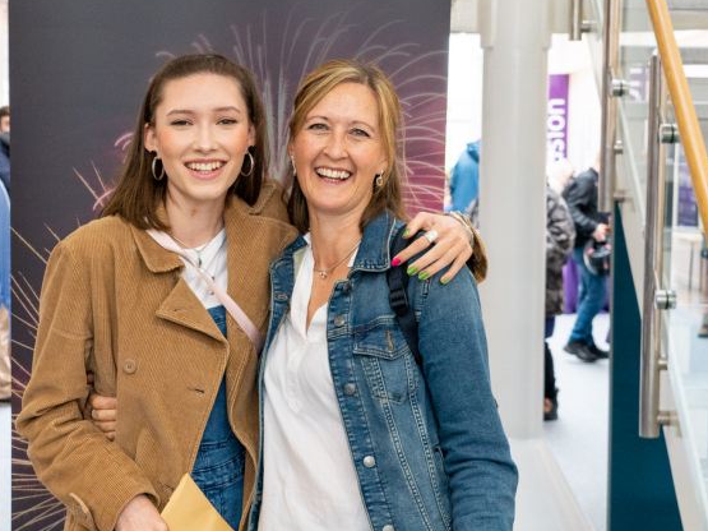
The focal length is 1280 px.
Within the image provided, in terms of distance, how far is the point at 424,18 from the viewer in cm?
349

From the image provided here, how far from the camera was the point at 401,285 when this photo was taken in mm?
1876

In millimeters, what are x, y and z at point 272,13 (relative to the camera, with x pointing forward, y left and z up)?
(3497, 224, 691)

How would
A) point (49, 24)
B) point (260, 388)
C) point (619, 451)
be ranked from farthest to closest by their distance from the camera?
1. point (619, 451)
2. point (49, 24)
3. point (260, 388)

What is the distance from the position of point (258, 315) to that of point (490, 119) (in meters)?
3.29

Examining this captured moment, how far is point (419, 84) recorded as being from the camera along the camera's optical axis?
3.51 meters

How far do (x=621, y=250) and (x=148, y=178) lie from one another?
9.15 feet

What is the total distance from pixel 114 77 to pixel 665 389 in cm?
179

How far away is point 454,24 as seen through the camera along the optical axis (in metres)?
5.32

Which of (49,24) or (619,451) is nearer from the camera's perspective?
(49,24)

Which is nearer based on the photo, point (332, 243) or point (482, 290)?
point (332, 243)

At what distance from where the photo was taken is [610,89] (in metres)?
4.56

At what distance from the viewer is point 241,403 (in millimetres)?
2014

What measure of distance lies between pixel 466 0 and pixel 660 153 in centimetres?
164

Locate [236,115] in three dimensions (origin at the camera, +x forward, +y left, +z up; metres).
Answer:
(2.06, 0.19, 0.24)

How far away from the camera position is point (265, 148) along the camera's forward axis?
86.7 inches

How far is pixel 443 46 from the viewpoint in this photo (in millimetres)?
3507

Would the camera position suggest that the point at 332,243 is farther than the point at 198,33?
No

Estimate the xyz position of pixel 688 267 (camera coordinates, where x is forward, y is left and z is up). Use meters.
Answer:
(3.58, -0.92, 0.00)

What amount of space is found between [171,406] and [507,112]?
3.39m

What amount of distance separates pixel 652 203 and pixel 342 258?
2039 millimetres

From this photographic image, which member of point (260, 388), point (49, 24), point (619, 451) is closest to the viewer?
point (260, 388)

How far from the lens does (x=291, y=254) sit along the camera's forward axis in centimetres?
202
